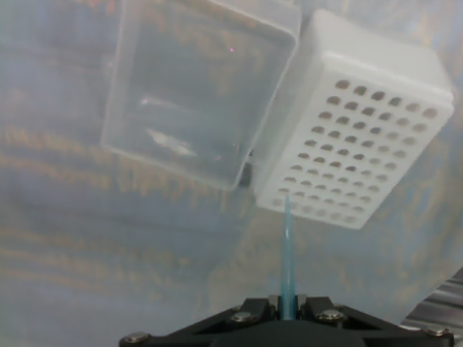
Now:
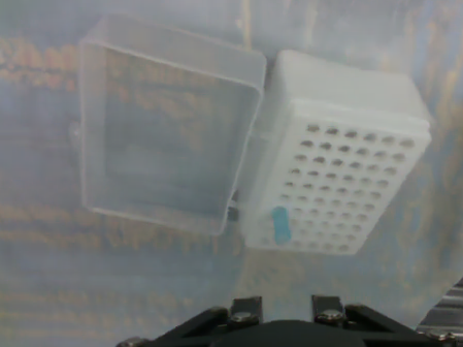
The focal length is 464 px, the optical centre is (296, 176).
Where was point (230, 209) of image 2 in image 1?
[246, 164]
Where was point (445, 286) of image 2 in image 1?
[439, 279]
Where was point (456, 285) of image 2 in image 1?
[448, 280]
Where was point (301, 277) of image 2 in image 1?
[300, 249]
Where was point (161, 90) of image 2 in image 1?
[199, 28]
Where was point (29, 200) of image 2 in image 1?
[47, 128]
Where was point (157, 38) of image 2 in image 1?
out of view
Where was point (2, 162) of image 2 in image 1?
[28, 82]
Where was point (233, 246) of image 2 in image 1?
[240, 206]
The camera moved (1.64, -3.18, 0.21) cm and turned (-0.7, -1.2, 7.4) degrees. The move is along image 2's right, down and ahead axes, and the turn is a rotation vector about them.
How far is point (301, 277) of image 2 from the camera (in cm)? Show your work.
Same point in image 1: (300, 249)
Lens distortion: small
Without the rotation = (300, 249) rotated by (0.7, 1.2, -7.4) degrees = (319, 242)
Disparity in y = 242 − 277 = -35 px
Pixels from centre = 242 − 176 = 66 px
Depth = (focal length × move down − pixels from centre × move ahead) ÷ disparity = (464 × (-3.18) − 66 × 0.21) ÷ (-35) = (-1475.52 − 13.86) ÷ (-35) = -1489.38 ÷ (-35) = 42.6 cm
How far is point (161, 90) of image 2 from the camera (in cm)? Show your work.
Same point in image 1: (199, 28)
Lens distortion: small
Without the rotation = (199, 28) rotated by (0.7, 1.2, -7.4) degrees = (190, 36)
Disparity in y = 36 − 90 = -54 px
Pixels from centre = 36 − 176 = -140 px
Depth = (focal length × move down − pixels from centre × move ahead) ÷ disparity = (464 × (-3.18) − (-140) × 0.21) ÷ (-54) = (-1475.52 − (-29.4)) ÷ (-54) = -1446.12 ÷ (-54) = 26.8 cm
